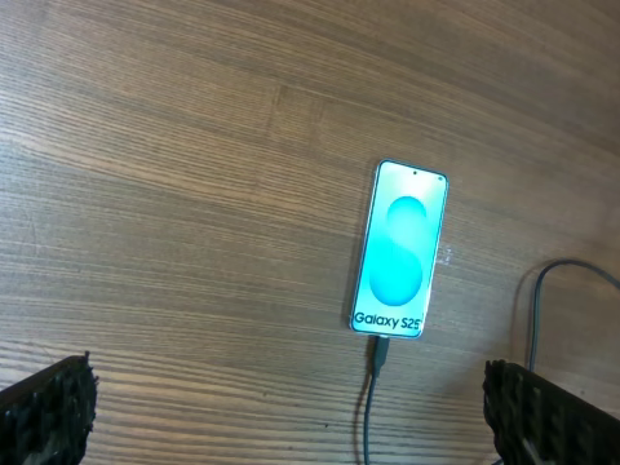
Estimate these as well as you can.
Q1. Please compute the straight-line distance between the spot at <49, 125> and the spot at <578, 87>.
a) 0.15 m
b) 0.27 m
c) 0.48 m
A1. c

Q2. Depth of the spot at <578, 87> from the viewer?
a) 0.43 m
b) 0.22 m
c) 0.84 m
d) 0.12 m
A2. a

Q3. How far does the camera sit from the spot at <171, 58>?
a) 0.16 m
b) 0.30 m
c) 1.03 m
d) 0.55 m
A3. b

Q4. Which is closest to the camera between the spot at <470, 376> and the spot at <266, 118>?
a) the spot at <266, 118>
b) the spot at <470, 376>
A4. a

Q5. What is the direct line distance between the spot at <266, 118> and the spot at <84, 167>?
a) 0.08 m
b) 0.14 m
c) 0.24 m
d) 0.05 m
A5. b

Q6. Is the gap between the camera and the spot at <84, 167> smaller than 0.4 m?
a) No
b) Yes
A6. b

